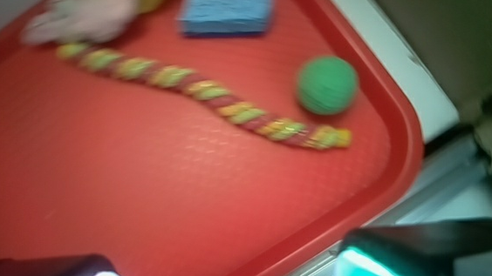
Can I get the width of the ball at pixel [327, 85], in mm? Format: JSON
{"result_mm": 42}
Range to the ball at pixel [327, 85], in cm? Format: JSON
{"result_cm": 18.9}
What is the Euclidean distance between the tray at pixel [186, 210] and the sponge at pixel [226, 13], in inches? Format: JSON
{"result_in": 6.2}
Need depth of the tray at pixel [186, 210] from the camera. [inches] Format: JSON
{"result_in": 8.6}
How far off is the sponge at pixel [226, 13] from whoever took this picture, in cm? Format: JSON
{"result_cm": 22.1}
